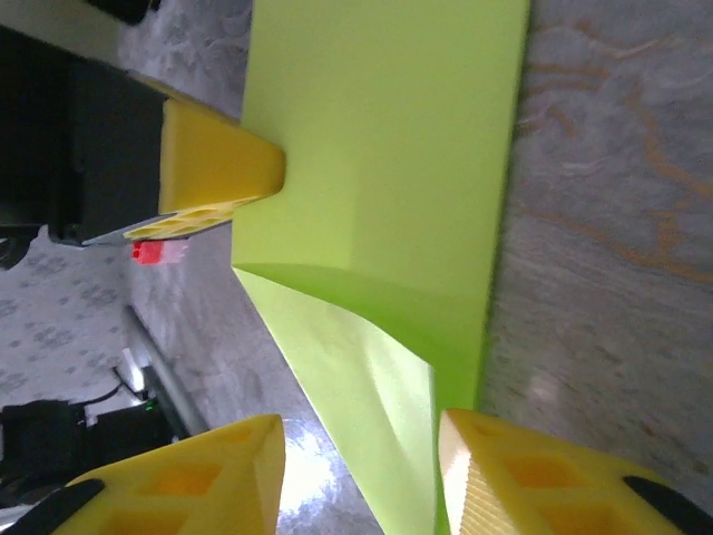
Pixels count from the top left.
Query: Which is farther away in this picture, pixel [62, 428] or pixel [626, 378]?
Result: Pixel [62, 428]
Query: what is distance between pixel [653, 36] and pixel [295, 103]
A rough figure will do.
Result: Roughly 100 millimetres
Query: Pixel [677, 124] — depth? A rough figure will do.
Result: Roughly 74 millimetres
